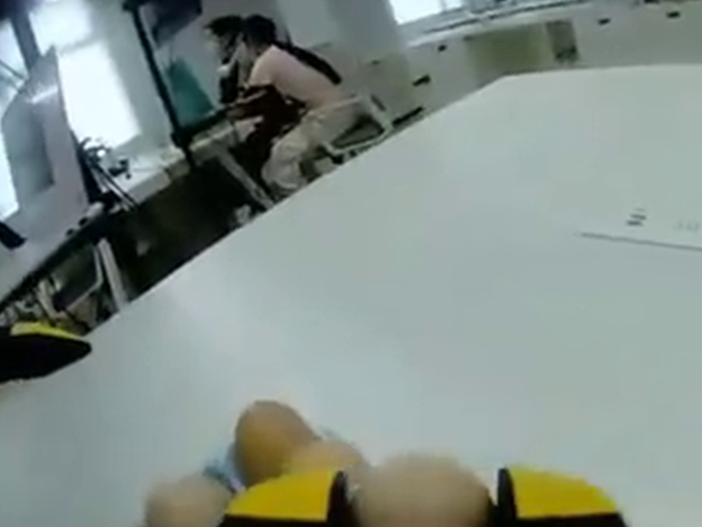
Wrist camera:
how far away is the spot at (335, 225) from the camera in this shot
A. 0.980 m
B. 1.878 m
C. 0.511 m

C

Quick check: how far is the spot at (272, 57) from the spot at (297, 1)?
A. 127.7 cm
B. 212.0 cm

B

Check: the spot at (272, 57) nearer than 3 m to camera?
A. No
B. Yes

B

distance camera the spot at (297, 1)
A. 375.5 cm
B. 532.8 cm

A

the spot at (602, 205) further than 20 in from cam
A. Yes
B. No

B

